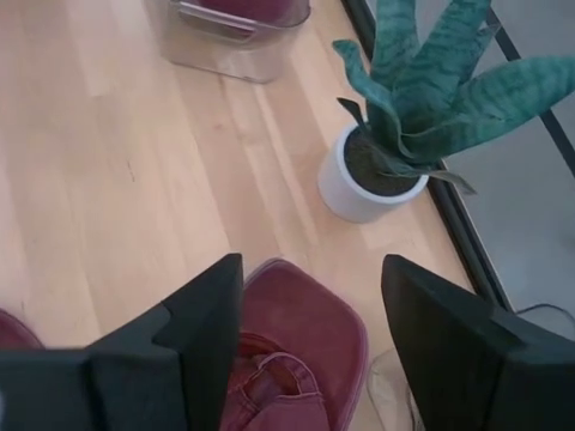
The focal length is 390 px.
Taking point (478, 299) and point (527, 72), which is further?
point (527, 72)

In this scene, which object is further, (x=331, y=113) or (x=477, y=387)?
(x=331, y=113)

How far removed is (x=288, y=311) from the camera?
383 mm

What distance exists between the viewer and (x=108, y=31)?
0.443 metres

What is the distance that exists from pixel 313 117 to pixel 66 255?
0.303 meters

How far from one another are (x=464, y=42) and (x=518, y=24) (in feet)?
6.342

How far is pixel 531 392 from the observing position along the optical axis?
0.055 metres

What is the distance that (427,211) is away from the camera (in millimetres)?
454

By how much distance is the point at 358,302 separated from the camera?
1.344ft

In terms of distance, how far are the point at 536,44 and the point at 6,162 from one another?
210.6 centimetres

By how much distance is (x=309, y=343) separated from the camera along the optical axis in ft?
1.238

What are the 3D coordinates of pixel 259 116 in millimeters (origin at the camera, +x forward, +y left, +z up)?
(448, 33, 114)

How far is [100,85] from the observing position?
0.422 metres

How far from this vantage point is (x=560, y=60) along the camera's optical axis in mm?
260

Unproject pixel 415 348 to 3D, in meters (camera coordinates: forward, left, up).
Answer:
(0.088, -0.029, -0.030)

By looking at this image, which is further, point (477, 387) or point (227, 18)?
point (227, 18)

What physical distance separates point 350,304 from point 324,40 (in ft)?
1.078

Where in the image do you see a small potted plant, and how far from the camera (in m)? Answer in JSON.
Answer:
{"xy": [371, 180], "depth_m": 0.372}
